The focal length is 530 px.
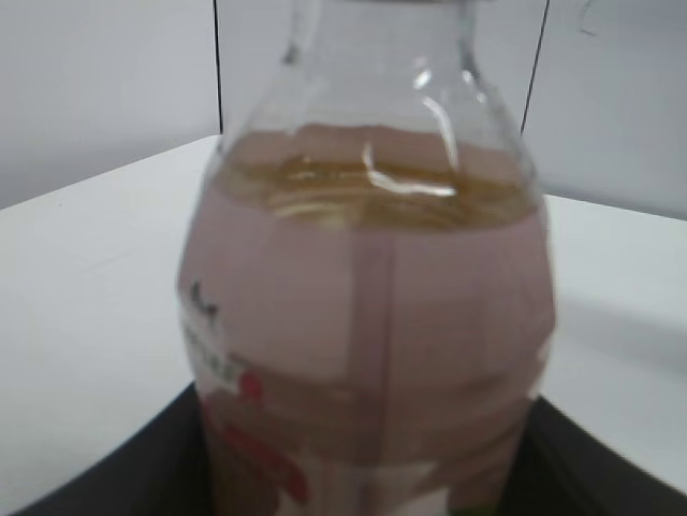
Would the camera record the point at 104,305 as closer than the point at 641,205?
Yes

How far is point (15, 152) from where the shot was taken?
48.1 cm

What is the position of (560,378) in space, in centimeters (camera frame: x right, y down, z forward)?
(11.3, 7.2, 27.7)

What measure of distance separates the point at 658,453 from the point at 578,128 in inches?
12.94

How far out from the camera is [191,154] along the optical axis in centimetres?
56.6

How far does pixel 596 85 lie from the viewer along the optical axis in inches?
18.41

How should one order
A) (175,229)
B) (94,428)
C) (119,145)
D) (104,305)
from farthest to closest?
(119,145) > (175,229) > (104,305) > (94,428)

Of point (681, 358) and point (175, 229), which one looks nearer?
point (681, 358)

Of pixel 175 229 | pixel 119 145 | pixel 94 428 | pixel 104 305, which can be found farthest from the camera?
pixel 119 145

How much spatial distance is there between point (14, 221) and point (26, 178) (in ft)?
0.370

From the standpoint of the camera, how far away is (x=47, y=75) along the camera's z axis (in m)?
0.487

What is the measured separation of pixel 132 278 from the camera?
34.4 cm

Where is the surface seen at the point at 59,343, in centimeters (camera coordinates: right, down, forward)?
(-15.1, 5.5, 28.3)

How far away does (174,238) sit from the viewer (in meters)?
0.396

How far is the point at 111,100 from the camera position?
1.807ft

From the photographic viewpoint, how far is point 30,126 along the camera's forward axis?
1.595 ft

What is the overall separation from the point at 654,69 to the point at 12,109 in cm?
55.1

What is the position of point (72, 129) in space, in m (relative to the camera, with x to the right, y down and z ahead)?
(-0.266, -0.109, 0.523)

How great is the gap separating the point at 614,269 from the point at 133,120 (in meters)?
0.493

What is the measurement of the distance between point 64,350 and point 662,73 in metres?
0.483

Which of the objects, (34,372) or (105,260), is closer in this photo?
(34,372)

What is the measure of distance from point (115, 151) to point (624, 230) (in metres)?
0.507

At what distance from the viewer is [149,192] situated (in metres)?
0.467
